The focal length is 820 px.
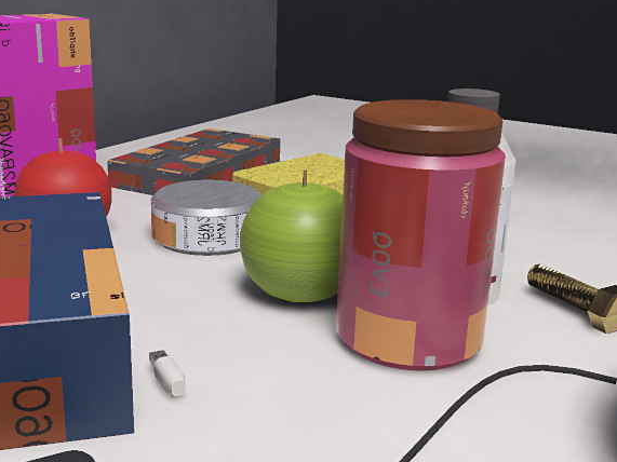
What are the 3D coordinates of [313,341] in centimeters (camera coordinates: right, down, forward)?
(0.3, 6.3, 46.2)

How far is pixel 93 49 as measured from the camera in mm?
941

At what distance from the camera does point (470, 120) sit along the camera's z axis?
0.407 metres

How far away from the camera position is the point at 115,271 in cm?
39.0

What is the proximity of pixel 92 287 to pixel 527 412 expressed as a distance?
0.216 meters

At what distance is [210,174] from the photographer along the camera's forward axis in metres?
0.725

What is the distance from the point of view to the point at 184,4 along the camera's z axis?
1.063 meters

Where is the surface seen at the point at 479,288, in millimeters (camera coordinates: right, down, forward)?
(88, 30, 427)

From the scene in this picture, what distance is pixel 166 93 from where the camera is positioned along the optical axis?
1.068 m

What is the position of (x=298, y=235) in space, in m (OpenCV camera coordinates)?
(-0.006, 0.003, 0.472)

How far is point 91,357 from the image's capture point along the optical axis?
34.8 centimetres

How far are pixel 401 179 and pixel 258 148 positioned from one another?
16.31 inches

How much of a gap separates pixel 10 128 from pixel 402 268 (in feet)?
1.275

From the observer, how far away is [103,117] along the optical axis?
0.976 metres

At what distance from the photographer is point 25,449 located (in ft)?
1.153
